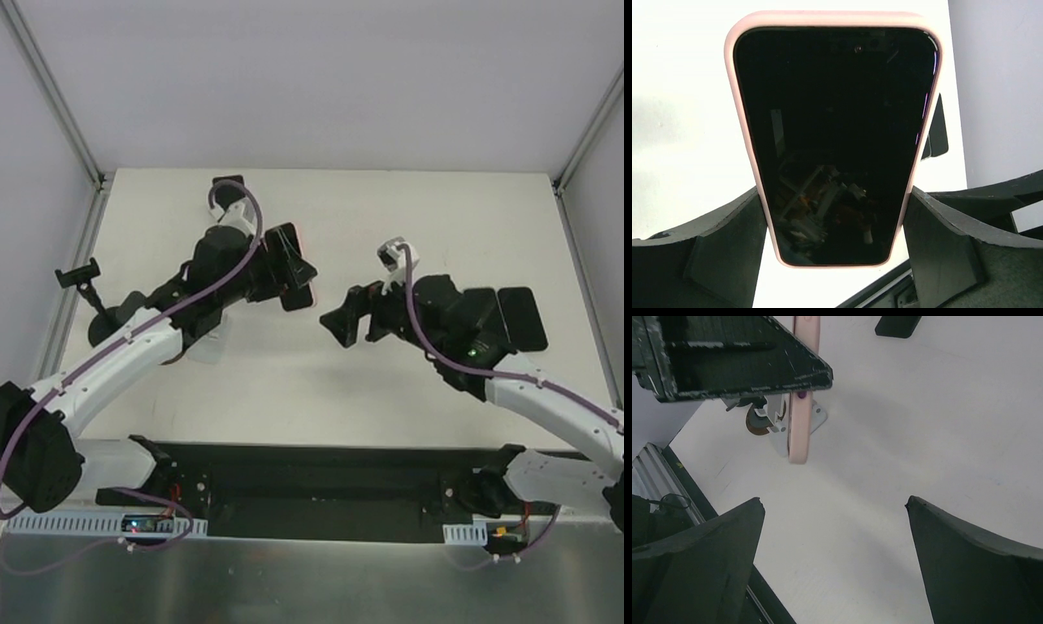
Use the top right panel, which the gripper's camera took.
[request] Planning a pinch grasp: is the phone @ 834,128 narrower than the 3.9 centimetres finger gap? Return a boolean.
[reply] False
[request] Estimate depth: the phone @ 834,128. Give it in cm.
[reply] 10.0 centimetres
